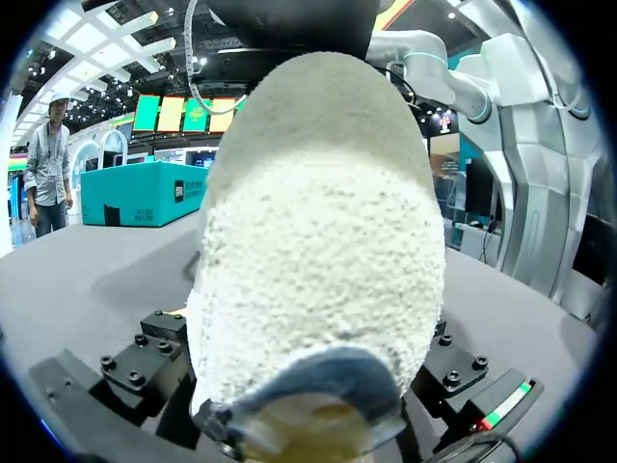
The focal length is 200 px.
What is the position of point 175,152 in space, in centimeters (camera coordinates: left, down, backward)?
(309.1, -191.1, -414.6)

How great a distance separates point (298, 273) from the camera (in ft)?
0.163

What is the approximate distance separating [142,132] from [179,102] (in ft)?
4.319

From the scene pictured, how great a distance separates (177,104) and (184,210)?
5662 millimetres

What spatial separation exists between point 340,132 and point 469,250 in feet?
4.169

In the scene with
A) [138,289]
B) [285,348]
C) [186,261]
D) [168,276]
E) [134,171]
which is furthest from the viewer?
[134,171]

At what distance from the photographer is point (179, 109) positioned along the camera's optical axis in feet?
13.276

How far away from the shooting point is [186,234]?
33.7 centimetres

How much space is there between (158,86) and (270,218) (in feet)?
21.734

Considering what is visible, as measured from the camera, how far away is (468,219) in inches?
41.60

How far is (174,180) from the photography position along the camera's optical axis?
1.354 feet

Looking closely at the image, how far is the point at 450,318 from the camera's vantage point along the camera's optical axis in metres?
0.132

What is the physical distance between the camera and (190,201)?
1.756ft

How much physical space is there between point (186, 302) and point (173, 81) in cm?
642.2

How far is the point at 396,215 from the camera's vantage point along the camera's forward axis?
0.175 feet

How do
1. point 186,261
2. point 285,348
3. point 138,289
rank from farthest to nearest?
point 186,261 → point 138,289 → point 285,348

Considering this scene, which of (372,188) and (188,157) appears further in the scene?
(188,157)

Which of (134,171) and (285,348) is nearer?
(285,348)

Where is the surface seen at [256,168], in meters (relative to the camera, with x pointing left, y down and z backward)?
(0.013, -0.018, -0.057)

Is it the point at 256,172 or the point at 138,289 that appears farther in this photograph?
the point at 138,289

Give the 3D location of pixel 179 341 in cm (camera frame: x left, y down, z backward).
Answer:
(4.8, 4.5, -6.2)

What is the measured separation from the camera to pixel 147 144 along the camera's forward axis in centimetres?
397.5

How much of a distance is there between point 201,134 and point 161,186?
517.8 cm
